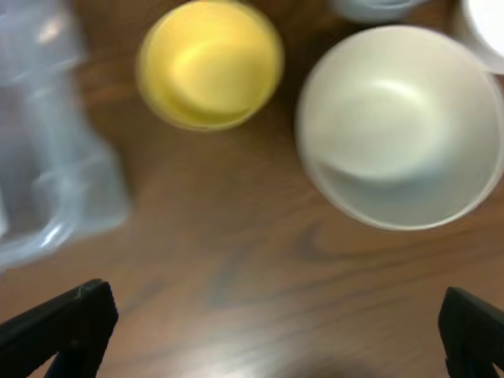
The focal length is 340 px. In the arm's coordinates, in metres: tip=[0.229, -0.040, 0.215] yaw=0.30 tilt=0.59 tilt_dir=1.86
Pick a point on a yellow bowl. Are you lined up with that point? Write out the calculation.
Yellow bowl: pixel (210, 53)
Going straight down, the gripper lands at: (270, 263)
Error right in the picture ~ -0.061 m
Error up in the picture ~ 0.207 m
Picture right, in the arm's axes = (cos(yaw), sin(yaw)) = (cos(0.30), sin(0.30)) = (0.955, 0.296)
Picture up, in the arm's axes = (-sin(yaw), cos(yaw)) = (-0.296, 0.955)
Move = error right * picture right + error up * picture up = -0.061 * (0.955, 0.296) + 0.207 * (-0.296, 0.955) = (-0.120, 0.180) m
Target = tip + move = (0.229, -0.040) + (-0.120, 0.180) = (0.109, 0.140) m
Distance to move = sqrt((-0.120)**2 + 0.180**2) = 0.216 m
Lined up (within 0.02 m)? 0.216 >= 0.02, so no
